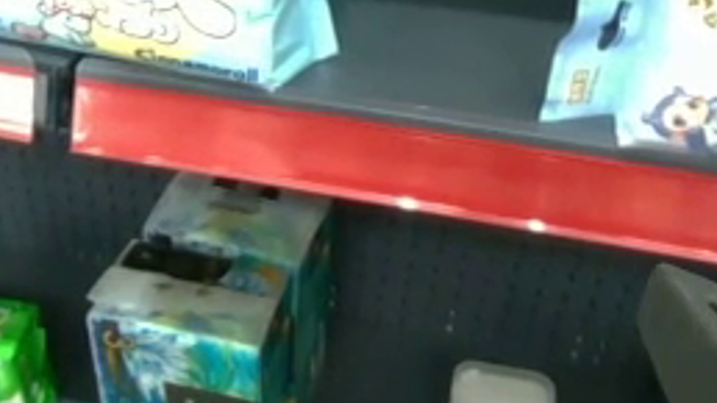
please estimate depth for the teal box @ [209, 346]
a. 31.8 centimeters
b. 62.7 centimeters
b. 62.7 centimeters
How far away does point [523, 9] sit from the point where this was shot?
a. 38.5 centimeters
b. 59.5 centimeters
b. 59.5 centimeters
Okay, point [237, 159] versus point [423, 351]: which one's closer to the camera?
a. point [237, 159]
b. point [423, 351]
a. point [237, 159]
please estimate depth for point [587, 18]
a. 29.1 centimeters
b. 45.6 centimeters
c. 71.5 centimeters
b. 45.6 centimeters
